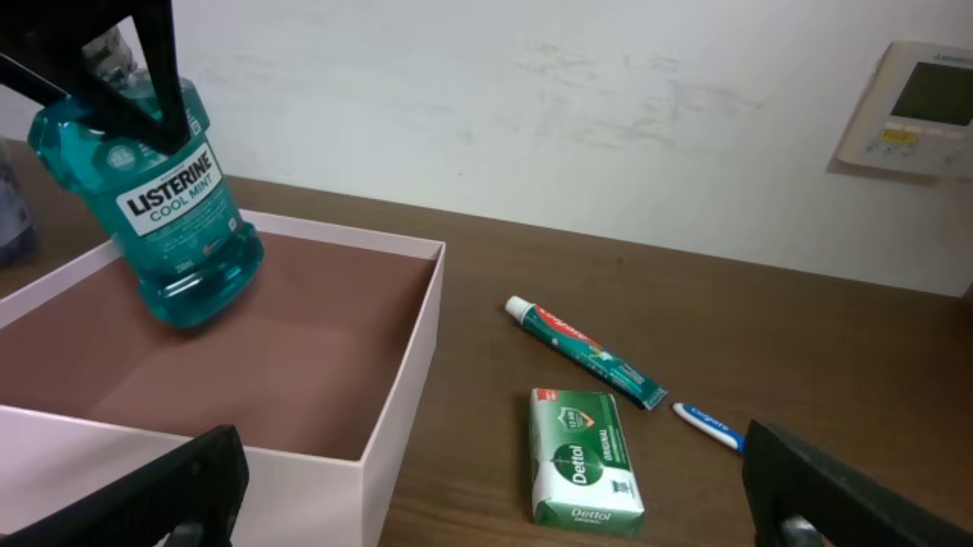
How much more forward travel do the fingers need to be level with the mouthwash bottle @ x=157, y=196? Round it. Around 17 centimeters.
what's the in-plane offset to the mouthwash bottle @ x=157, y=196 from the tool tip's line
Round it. Left: 16 centimeters and up: 0 centimeters.
